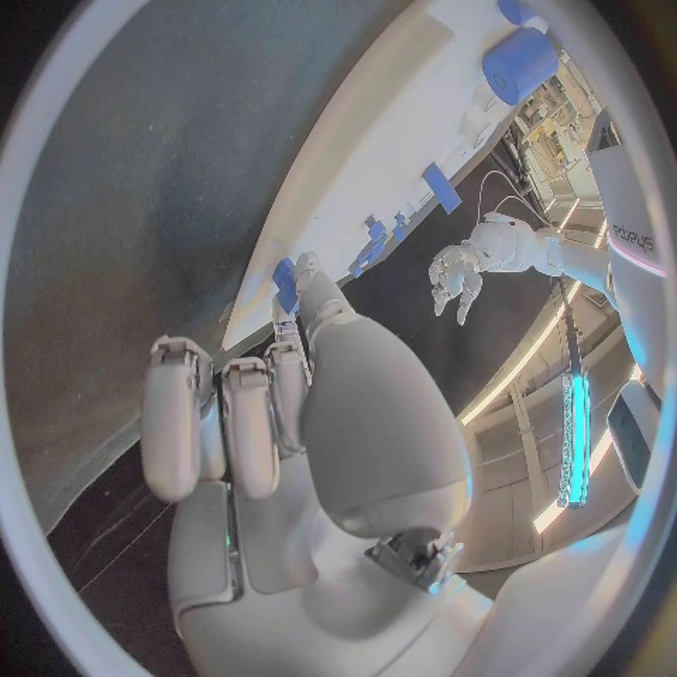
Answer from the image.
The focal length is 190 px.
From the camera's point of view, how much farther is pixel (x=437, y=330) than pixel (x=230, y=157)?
1.007 metres
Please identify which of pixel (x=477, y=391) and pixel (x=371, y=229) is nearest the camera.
pixel (x=371, y=229)
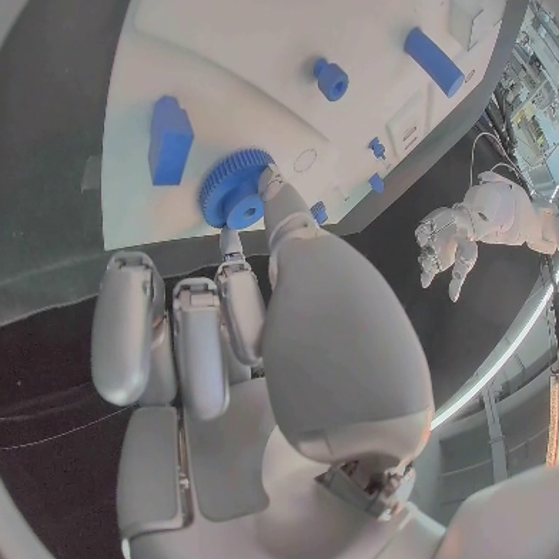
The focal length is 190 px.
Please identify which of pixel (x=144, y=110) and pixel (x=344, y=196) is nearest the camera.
pixel (x=144, y=110)
